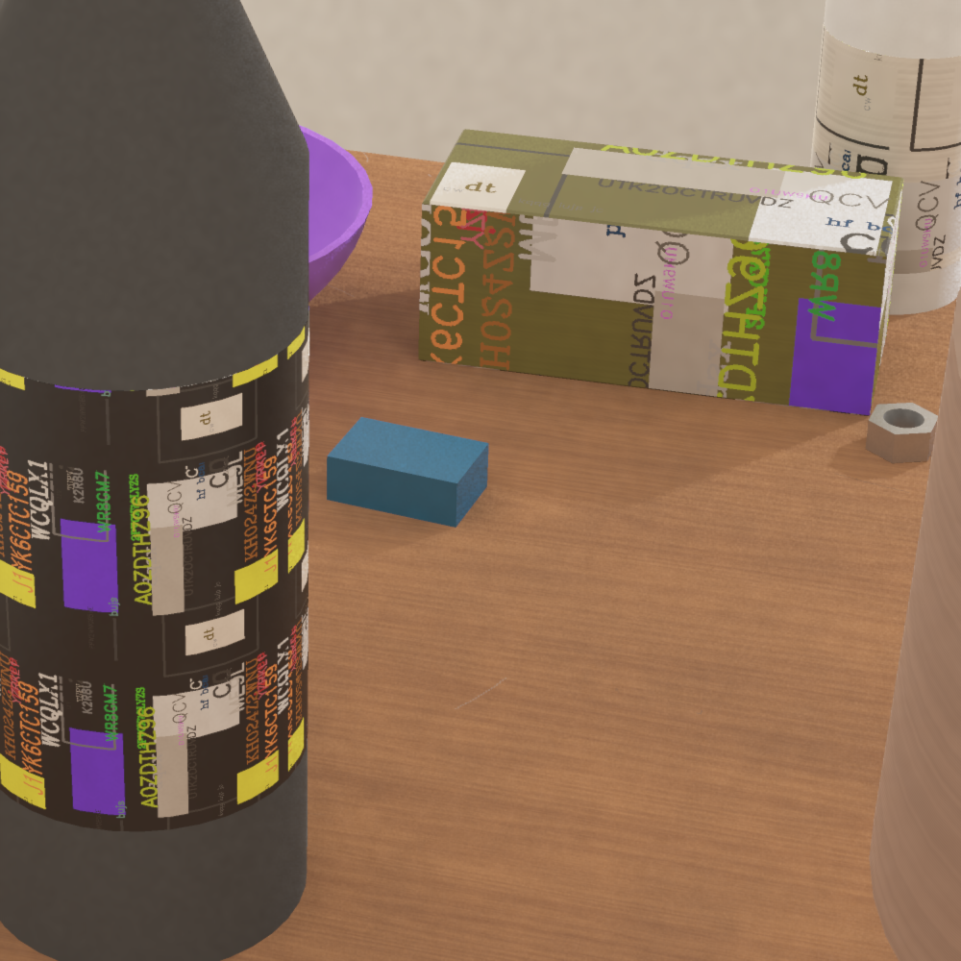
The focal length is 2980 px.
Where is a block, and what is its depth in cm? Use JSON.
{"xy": [407, 472], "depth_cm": 85.4}
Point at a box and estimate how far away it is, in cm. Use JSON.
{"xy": [659, 270], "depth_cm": 91.4}
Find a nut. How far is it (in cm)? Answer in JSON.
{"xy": [901, 432], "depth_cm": 89.4}
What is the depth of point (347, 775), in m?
0.75
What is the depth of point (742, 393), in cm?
92.8
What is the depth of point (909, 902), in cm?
38.9
